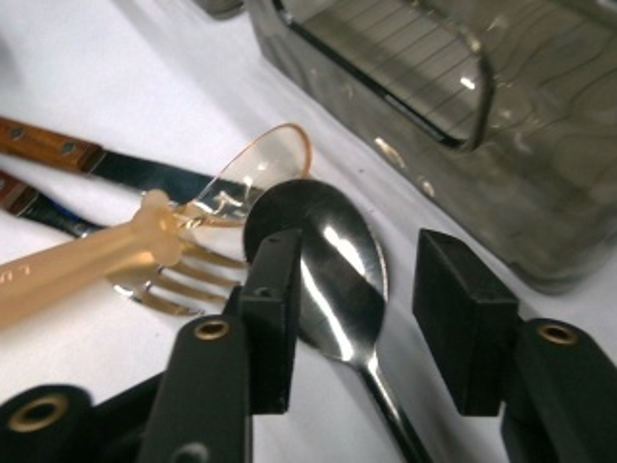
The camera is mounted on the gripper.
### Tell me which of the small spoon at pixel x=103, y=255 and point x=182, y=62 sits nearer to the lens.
the small spoon at pixel x=103, y=255

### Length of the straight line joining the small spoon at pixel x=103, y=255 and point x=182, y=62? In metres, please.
0.101 m

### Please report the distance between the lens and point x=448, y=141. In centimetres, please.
10.2 cm

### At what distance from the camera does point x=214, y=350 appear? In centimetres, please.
6.0 cm

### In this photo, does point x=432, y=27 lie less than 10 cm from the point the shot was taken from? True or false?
false

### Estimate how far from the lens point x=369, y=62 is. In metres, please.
0.163 m

